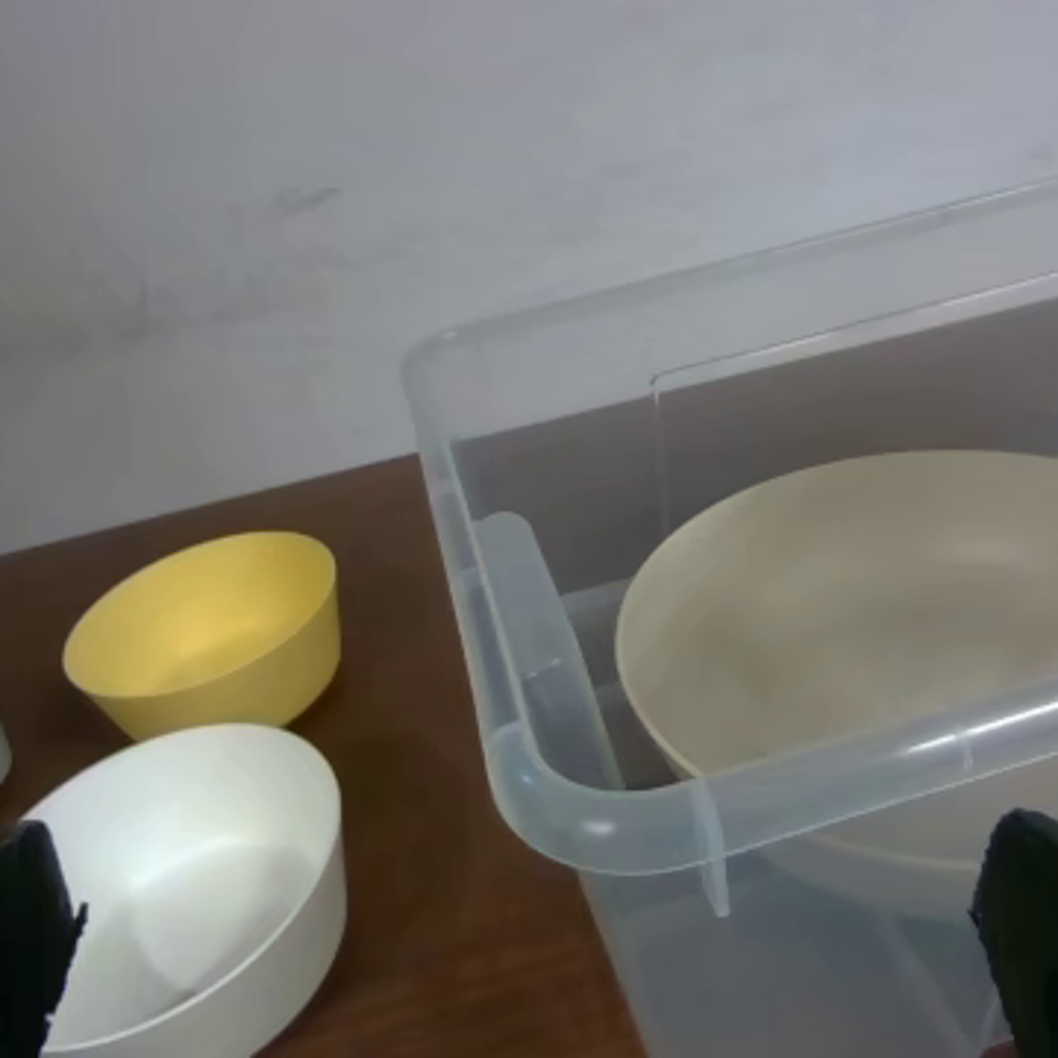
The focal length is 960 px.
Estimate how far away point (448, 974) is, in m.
0.287
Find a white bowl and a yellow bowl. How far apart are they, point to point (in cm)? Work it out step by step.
White bowl: pixel (195, 824), depth ~ 33.9 cm
Yellow bowl: pixel (210, 642), depth ~ 44.6 cm
Gap in the image plane ~ 6.1 cm
Depth gap = 44.6 - 33.9 = 10.7 cm
Total distance = sqrt(gap in the image plane**2 + depth gap**2) = sqrt(6.1**2 + 10.7**2) = 12.3 cm
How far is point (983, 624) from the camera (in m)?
0.342
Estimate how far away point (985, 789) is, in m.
0.177
